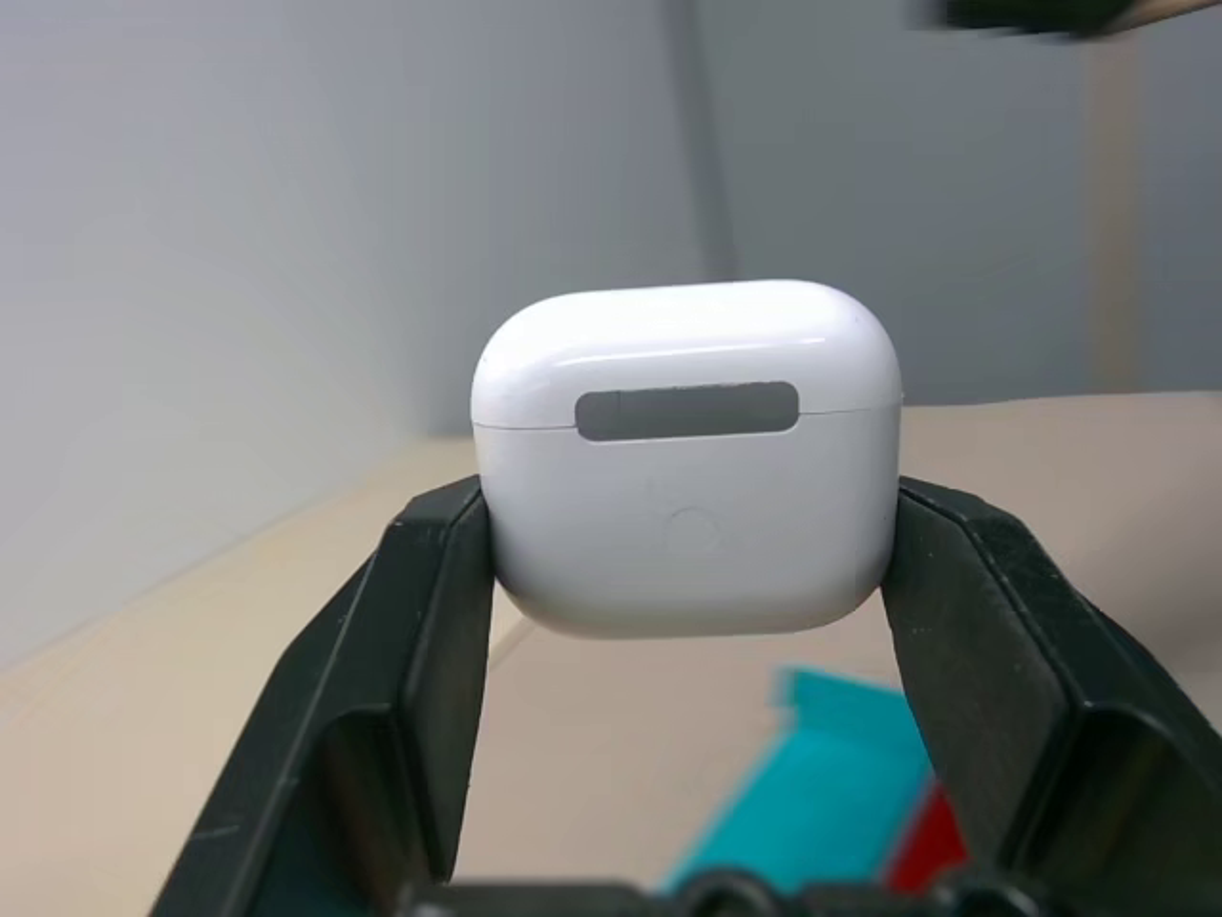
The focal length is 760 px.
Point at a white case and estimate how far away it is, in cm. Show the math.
Position in the image: (715, 497)
Edges: (480, 468), (896, 451)
Apparent span = sqrt((896 - 480)^2 + (468 - 451)^2) = 416 px
Physical span: about 4.7 cm
Depth = focal length * physical span / apparent span = 760 * 4.7 / 416 = 8.6 cm
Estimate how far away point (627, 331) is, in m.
0.083
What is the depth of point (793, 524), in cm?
8.6
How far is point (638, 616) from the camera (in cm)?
9.0
